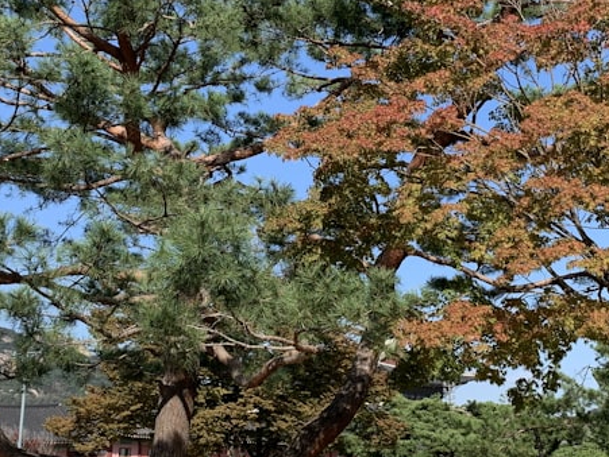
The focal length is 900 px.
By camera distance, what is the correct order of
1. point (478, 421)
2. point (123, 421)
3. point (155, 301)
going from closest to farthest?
point (155, 301) → point (123, 421) → point (478, 421)

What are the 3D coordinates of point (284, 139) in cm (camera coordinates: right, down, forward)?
(-21, -94, 944)

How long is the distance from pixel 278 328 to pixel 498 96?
3.21 meters

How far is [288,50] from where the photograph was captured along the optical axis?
36.5 feet

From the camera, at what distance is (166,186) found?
8645 millimetres

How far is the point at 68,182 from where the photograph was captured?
8651 mm

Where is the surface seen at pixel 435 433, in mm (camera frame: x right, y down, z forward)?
(5577, 8723, 38557)

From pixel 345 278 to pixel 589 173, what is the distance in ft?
7.42

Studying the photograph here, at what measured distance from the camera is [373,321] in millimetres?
7859

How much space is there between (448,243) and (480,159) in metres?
1.07

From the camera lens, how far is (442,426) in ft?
127

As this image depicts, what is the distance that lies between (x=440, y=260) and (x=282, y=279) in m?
1.91

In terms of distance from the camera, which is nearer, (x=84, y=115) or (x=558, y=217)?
(x=558, y=217)

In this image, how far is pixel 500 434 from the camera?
3461 centimetres

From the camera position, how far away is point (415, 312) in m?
8.09

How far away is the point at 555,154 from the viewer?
7912 millimetres

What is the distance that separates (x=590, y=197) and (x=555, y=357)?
5.51ft

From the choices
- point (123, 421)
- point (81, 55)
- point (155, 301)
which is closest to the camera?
point (155, 301)

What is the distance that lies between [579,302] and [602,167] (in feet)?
3.76

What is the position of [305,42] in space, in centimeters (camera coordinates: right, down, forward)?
(2, -232, 1111)

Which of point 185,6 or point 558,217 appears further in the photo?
point 185,6

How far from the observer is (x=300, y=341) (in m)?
8.90

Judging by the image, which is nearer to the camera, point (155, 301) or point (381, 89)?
point (155, 301)
